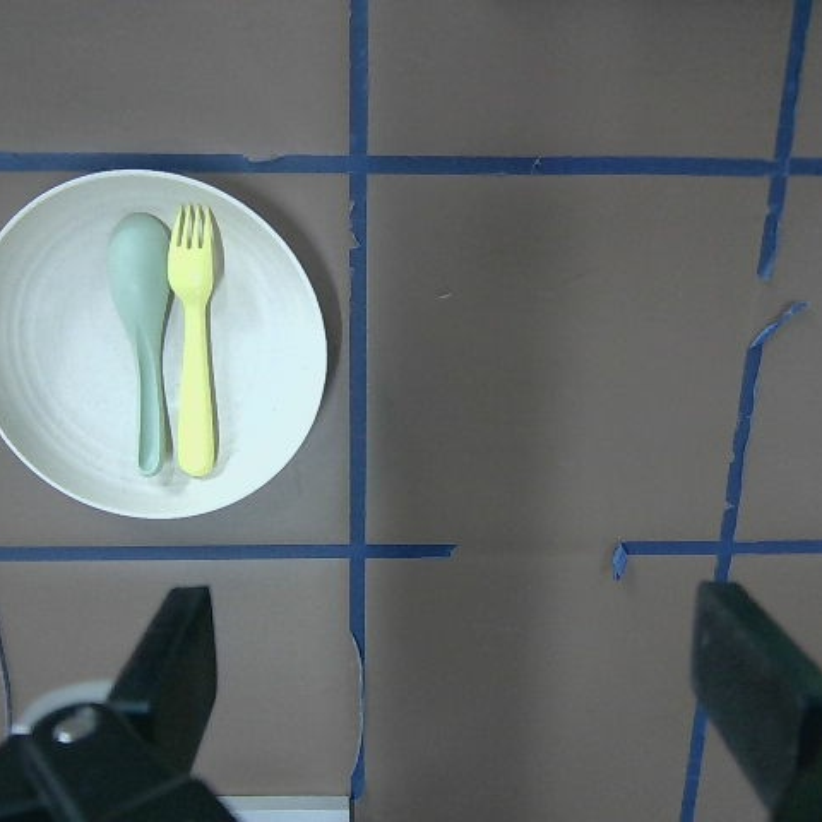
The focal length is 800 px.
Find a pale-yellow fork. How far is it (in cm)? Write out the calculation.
Location: (194, 343)
Edge pixels: (193, 204), (193, 476)
Apparent size = 476 - 204 = 272 px
Actual size ≈ 15.8 cm
Distance = focal length * actual size / apparent size = 800 * 15.8 / 272 = 46.5 cm
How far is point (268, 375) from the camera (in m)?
0.480
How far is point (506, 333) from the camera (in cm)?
47.7
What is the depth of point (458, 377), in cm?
48.5
